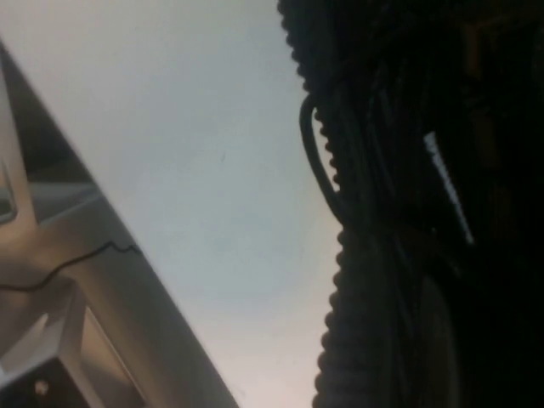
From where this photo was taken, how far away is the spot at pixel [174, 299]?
Estimated at 27.6 cm.
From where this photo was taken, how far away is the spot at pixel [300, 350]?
Estimated at 27.5 cm.
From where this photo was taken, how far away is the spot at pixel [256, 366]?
Estimated at 27.7 cm.
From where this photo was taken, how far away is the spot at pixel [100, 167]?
Estimated at 27.6 cm.
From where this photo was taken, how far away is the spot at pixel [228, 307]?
Estimated at 27.6 cm.
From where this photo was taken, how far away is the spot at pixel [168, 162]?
Estimated at 27.4 cm.
